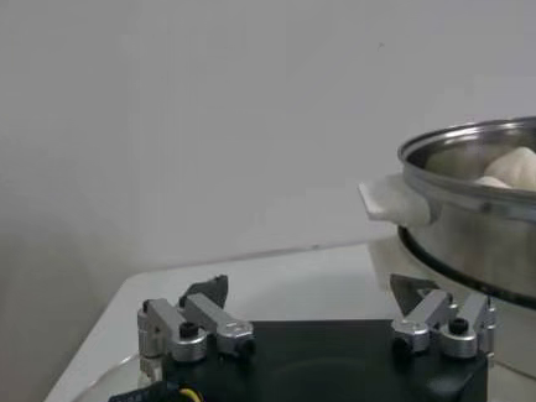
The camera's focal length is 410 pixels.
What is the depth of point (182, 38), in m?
0.602
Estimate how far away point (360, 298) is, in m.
0.545
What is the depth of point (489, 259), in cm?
25.7
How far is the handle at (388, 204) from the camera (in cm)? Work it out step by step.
True size ~ 4.1 cm
Endpoints: (367, 211), (421, 196)
Size in pixels = sqrt((421 - 367)**2 + (211 - 196)**2) = 56 px
Depth = focal length * true size / size in pixels = 410 * 4.1 / 56 = 30.0 cm
